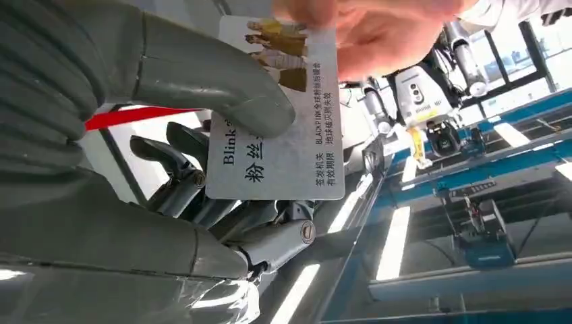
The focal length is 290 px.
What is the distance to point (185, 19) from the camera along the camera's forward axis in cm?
132.8

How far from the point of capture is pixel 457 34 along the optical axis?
67.59 inches

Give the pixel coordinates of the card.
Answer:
[302, 148]
